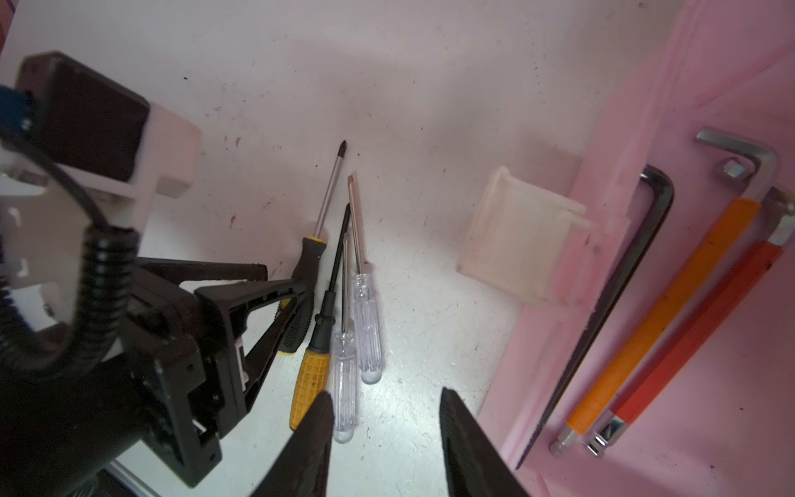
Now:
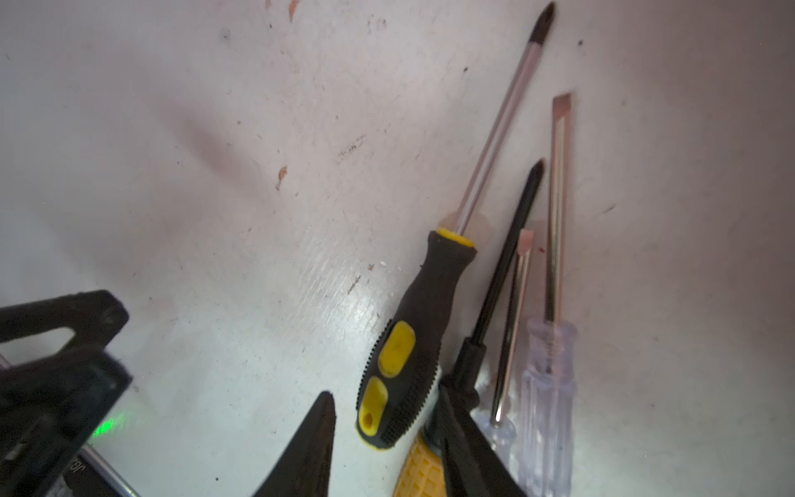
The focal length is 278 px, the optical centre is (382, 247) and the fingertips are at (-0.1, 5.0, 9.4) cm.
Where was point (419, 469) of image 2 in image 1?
[309, 360]
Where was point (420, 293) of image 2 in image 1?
[301, 268]
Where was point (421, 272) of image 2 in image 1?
[300, 259]
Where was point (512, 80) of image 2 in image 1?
[332, 170]
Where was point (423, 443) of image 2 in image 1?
[309, 350]
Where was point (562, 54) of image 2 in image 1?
[352, 159]
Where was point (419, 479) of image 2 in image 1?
[310, 364]
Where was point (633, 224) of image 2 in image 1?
[389, 226]
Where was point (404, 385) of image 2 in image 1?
[297, 316]
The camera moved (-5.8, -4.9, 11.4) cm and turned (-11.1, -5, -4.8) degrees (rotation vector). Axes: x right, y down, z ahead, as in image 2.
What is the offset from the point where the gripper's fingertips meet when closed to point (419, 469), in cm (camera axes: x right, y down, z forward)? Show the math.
Same point in image 1: (309, 360)
Lens distortion: small
Corrected for the turn = (309, 360) rotated by (11.1, 5, 4.8) degrees = (331, 295)
Shift in y = 295 - 469 = -174 px
Pixels from centre = 295 - 247 = 48 px
Depth = (focal length * move down - pixels from centre * move ahead) / shift = (278 * (-4.9) - 48 * 11.4) / (-174) = (-1362.2 - 547.2) / (-174) = -1909.4 / (-174) = 11.0 cm
Right of the camera: about 1.5 cm
Down from the camera: about 8.2 cm
Offset = (right, down, depth) - fingertips = (1.5, 8.2, 11.0) - (-0.1, 5.0, 9.4) = (1.6, 3.2, 1.6) cm
Is that point where the fingertips would close? no
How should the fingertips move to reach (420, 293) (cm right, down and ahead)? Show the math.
Same point in image 1: (301, 268)
Lens distortion: small
Corrected for the turn = (301, 268) rotated by (11.1, 5, 4.8) degrees = (327, 208)
Shift in x = 327 - 420 = -93 px
Pixels from centre = 327 - 382 = -55 px
Depth = (focal length * move right - pixels from centre * move ahead) / shift = (278 * (-5.8) - (-55) * 11.4) / (-93) = (-1612.4 - (-627)) / (-93) = -985.4 / (-93) = 10.6 cm
Right of the camera = (x - centre x) * depth / focal length = (420 - 382) * 10.6 / 278 = 1.4 cm
Down from the camera = (y - centre y) * depth / focal length = (293 - 247) * 10.6 / 278 = 1.8 cm
Offset = (right, down, depth) - fingertips = (1.4, 1.8, 10.6) - (-0.1, 5.0, 9.4) = (1.5, -3.2, 1.2) cm
Is that point where the fingertips would close? no
